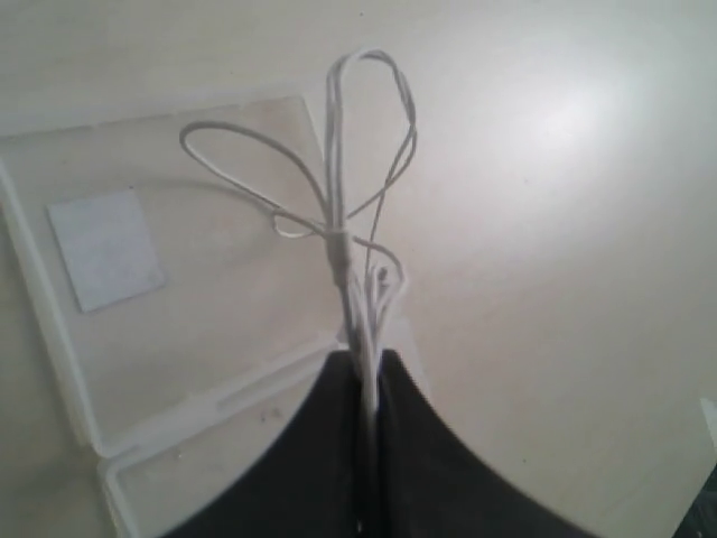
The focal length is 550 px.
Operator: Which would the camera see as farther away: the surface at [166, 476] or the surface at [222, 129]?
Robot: The surface at [222, 129]
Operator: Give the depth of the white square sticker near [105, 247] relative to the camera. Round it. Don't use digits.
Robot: Sixteen centimetres
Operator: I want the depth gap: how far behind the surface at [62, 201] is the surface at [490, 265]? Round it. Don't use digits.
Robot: Ten centimetres
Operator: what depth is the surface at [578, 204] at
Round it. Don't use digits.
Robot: Thirty-one centimetres
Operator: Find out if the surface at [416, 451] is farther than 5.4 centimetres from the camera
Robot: Yes
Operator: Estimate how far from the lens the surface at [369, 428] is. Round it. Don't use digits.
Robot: Ten centimetres
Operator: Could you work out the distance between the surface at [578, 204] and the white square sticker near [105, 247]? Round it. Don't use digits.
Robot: Twenty-five centimetres
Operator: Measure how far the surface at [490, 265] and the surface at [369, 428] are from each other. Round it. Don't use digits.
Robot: Seventeen centimetres
